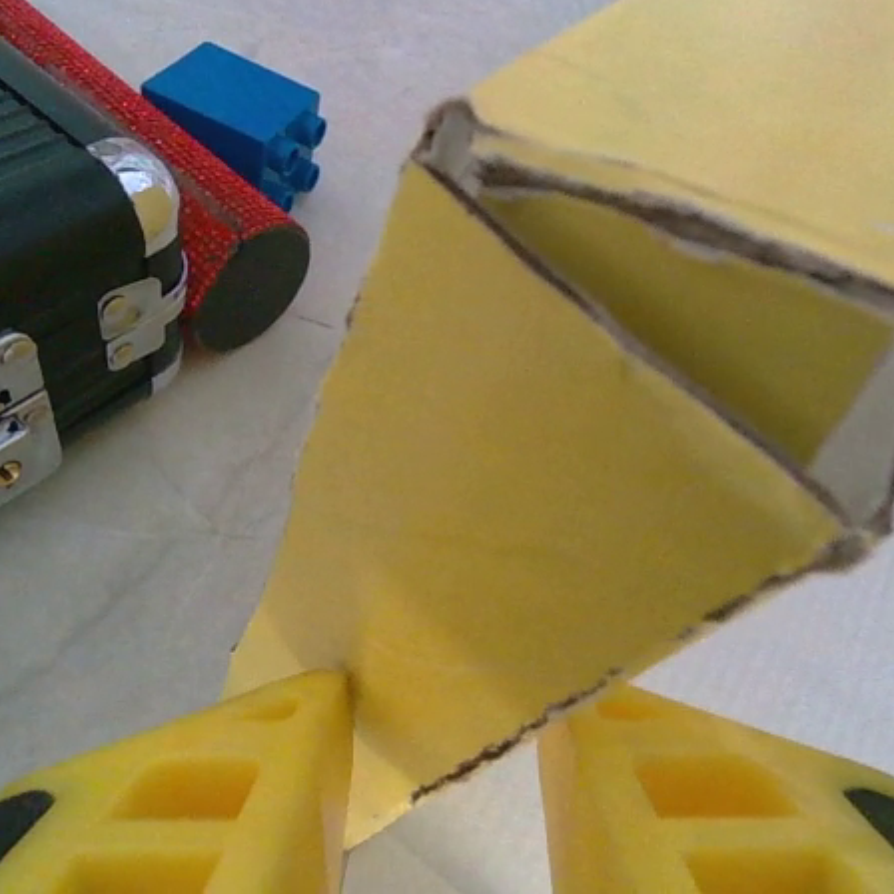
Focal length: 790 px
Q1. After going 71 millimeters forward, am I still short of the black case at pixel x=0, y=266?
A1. No

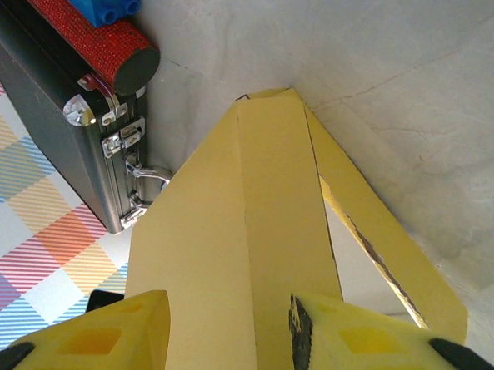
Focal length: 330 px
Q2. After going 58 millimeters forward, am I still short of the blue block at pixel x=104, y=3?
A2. Yes

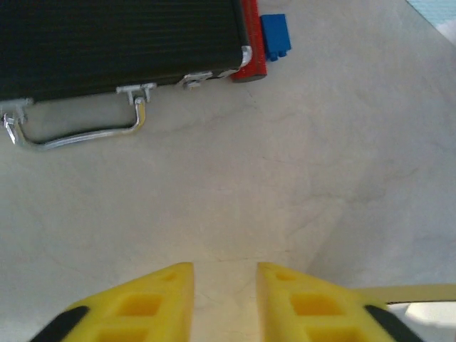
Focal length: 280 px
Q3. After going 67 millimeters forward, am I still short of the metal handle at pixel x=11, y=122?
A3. Yes

